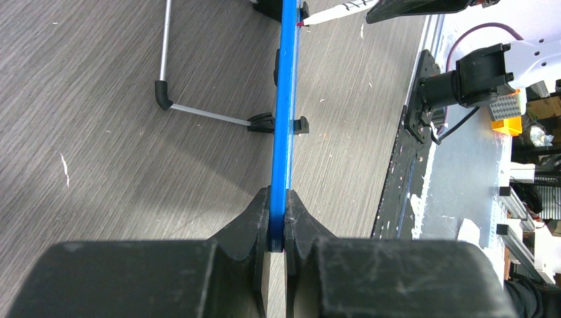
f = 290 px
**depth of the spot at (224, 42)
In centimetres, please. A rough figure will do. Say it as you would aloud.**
Thirty-one centimetres

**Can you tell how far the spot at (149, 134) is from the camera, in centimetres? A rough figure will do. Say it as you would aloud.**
Twenty-five centimetres

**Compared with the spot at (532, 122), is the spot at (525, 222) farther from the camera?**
No

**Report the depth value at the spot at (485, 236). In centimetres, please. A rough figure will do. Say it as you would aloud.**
Seventy-two centimetres

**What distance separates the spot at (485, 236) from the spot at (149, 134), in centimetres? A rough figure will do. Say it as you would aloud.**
Eighty-one centimetres

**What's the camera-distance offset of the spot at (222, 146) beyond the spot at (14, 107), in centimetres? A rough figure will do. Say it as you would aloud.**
Ten centimetres

